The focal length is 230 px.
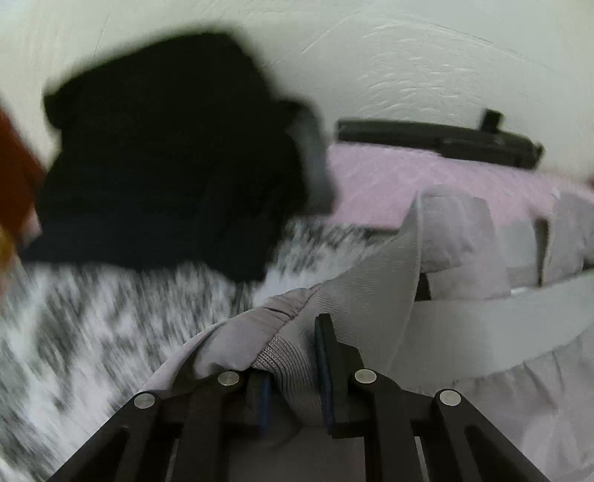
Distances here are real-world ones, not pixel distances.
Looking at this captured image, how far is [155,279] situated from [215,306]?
71 mm

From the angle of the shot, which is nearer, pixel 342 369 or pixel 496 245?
pixel 342 369

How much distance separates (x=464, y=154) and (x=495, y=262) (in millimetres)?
189

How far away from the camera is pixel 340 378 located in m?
0.069

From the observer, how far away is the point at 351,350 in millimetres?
86

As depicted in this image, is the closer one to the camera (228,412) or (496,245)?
(228,412)

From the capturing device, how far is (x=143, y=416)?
0.047m

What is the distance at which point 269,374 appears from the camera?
7.9 cm

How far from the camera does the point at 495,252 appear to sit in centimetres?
15.4

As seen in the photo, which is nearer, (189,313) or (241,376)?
(241,376)

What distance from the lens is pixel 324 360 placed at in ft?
0.251

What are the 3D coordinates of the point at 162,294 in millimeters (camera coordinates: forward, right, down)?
(192, -120, 42)

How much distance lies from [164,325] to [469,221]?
274 mm

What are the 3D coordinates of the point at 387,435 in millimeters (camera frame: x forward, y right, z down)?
(42, 24, 47)

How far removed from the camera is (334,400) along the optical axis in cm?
6.0

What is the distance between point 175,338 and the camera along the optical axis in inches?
6.80

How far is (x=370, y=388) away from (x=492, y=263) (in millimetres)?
175
